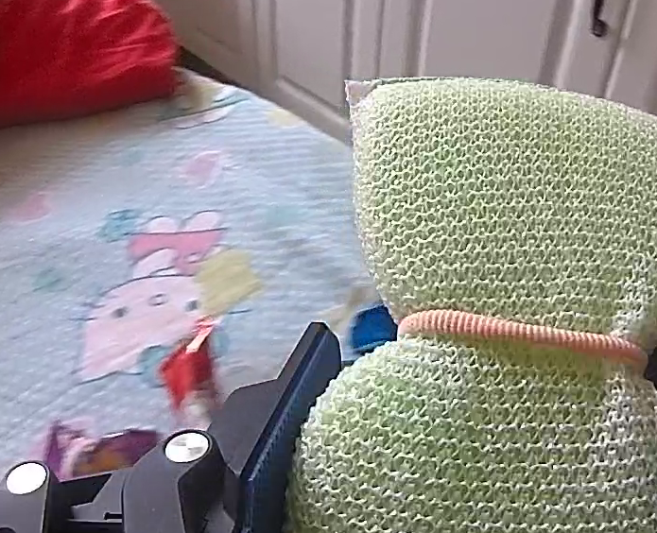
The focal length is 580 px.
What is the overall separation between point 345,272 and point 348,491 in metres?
0.220

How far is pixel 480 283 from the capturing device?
96 millimetres

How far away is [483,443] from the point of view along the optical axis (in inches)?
3.28

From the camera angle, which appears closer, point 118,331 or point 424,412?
point 424,412

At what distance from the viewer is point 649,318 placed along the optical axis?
0.088 metres

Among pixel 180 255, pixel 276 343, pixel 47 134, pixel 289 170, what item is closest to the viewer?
pixel 276 343

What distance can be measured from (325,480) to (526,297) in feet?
0.147

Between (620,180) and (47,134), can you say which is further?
(47,134)

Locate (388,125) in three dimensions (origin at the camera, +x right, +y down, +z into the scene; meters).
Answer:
(0.012, -0.029, 0.118)

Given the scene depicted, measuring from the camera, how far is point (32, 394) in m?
0.251

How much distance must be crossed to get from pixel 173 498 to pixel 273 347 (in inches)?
7.73

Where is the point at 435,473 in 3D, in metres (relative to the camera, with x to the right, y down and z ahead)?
(0.015, 0.031, 0.083)

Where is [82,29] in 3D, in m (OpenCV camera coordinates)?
(-0.202, -0.171, 0.400)

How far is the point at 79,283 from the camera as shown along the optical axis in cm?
29.8

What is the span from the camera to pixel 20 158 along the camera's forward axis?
0.377 metres

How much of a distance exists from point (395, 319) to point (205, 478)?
0.143 feet

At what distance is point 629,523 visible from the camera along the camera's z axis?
0.073 meters

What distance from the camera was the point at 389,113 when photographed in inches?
4.72

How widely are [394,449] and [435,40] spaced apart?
84.4 centimetres

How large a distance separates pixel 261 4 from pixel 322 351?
1.189m

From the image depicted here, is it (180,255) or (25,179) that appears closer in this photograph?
(180,255)

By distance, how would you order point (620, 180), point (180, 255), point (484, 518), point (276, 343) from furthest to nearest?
point (180, 255) → point (276, 343) → point (620, 180) → point (484, 518)

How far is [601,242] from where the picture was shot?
0.095 m
